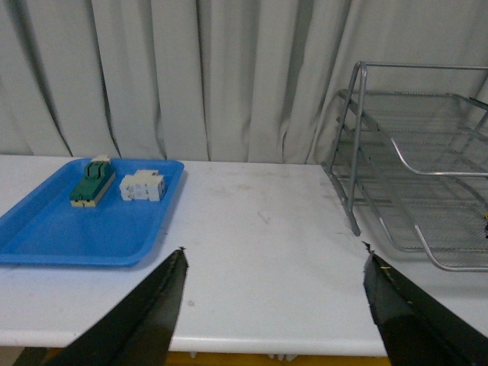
* **the white block located at (x=142, y=187) - width:** 3.3 inches
* **the green switch located at (x=92, y=182) - width:** 2.0 inches
* **nearer the camera, the green switch located at (x=92, y=182) or the tray located at (x=53, y=237):** the tray
